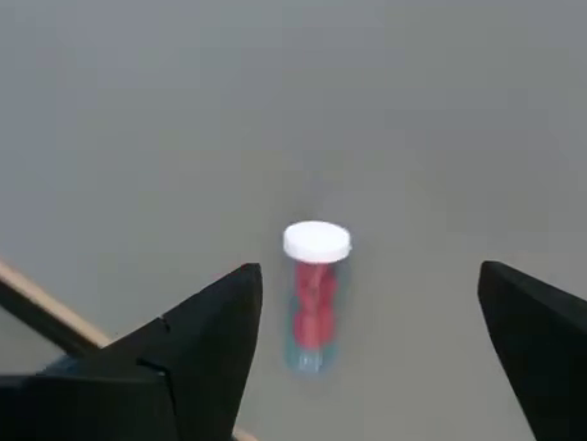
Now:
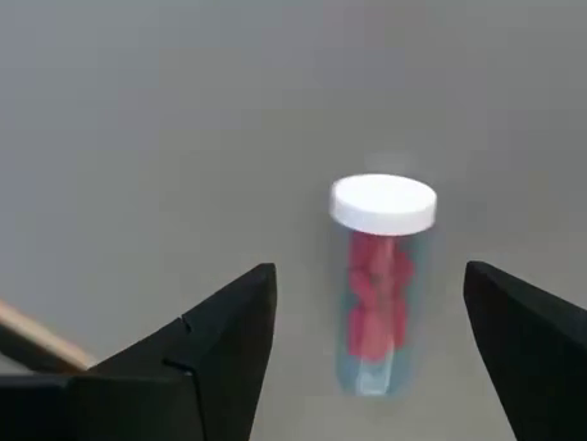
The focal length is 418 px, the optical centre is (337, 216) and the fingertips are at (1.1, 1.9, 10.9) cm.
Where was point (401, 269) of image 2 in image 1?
[328, 286]
